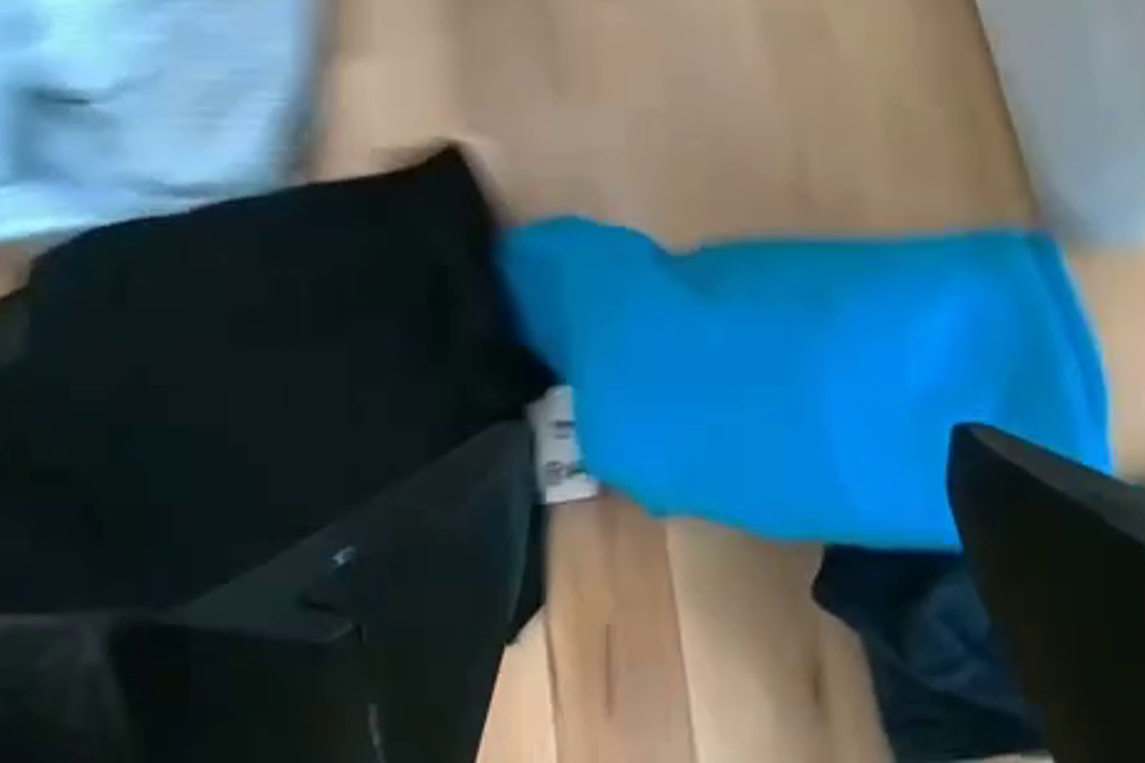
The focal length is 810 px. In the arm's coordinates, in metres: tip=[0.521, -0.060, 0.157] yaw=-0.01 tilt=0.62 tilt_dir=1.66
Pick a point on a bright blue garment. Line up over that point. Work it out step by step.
Bright blue garment: pixel (778, 366)
Spot straight below the gripper: (747, 493)
Error right in the picture ≈ 0.009 m
Error up in the picture ≈ 0.034 m
Picture right, in the arm's axes = (cos(yaw), sin(yaw)) = (cos(-0.01), sin(-0.01)) = (1.000, -0.010)
Picture up, in the arm's axes = (-sin(yaw), cos(yaw)) = (0.010, 1.000)
Move = error right × picture right + error up × picture up = 0.009 × (1.000, -0.010) + 0.034 × (0.010, 1.000) = (0.009, 0.034) m
New position = tip + move = (0.521, -0.060) + (0.009, 0.034) = (0.530, -0.026) m
Distance to move = √(0.009² + 0.034²) = 0.035 m
Already lined up (within 0.02 m)? 0.035 ≥ 0.02, so no
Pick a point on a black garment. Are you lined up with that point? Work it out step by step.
Black garment: pixel (249, 351)
Spot straight below the gripper: (747, 493)
Error right in the picture ≈ -0.157 m
Error up in the picture ≈ 0.044 m
Picture right, in the arm's axes = (cos(yaw), sin(yaw)) = (cos(-0.01), sin(-0.01)) = (1.000, -0.010)
Picture up, in the arm's axes = (-sin(yaw), cos(yaw)) = (0.010, 1.000)
Move = error right × picture right + error up × picture up = -0.157 × (1.000, -0.010) + 0.044 × (0.010, 1.000) = (-0.157, 0.046) m
New position = tip + move = (0.521, -0.060) + (-0.157, 0.046) = (0.364, -0.014) m
Distance to move = √((-0.157)² + 0.046²) = 0.164 m
Lined up (within 0.02 m)? 0.164 ≥ 0.02, so no
